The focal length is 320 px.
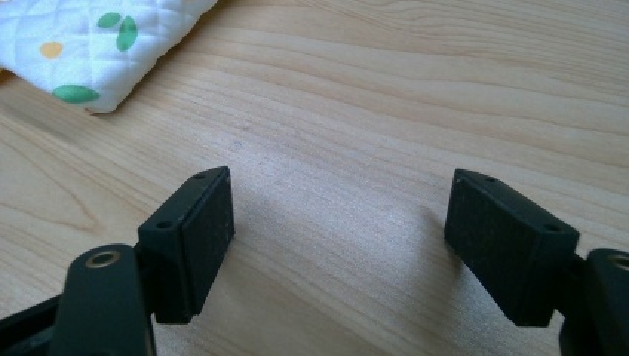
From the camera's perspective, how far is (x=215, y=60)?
140mm

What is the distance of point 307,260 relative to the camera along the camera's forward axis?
0.10 meters

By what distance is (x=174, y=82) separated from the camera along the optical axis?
134 millimetres

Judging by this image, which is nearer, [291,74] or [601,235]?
[601,235]

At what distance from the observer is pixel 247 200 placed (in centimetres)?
11.0

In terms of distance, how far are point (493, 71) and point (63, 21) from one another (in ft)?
0.55

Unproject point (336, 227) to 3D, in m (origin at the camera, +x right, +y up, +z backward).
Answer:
(0.007, -0.016, -0.105)

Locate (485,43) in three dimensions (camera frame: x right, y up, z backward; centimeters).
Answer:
(7.8, 6.1, -14.6)

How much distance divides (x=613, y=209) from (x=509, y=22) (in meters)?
0.10

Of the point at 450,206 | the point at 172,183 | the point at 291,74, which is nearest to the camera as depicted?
the point at 450,206

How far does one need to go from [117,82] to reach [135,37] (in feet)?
0.06

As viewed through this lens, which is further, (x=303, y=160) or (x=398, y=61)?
(x=398, y=61)

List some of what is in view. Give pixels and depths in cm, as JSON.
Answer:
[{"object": "cloth", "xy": [103, 51], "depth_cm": 11.4}]

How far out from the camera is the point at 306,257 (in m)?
0.10

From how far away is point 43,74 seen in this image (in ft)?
0.35

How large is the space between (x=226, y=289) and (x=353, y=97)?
3.39 inches

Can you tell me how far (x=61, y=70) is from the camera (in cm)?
10.9

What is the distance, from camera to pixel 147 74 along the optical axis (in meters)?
0.14
